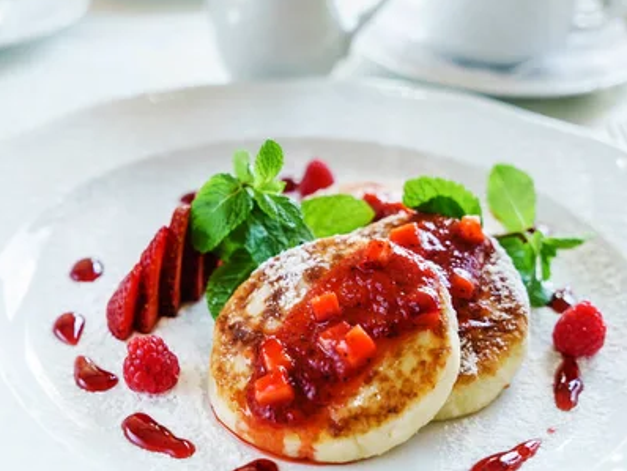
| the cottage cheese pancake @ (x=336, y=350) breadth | 7 centimetres |
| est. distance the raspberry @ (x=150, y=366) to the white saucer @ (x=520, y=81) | 26 centimetres |
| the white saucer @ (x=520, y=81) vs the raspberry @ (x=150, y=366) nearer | the raspberry |
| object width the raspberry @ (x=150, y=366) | 2 centimetres |
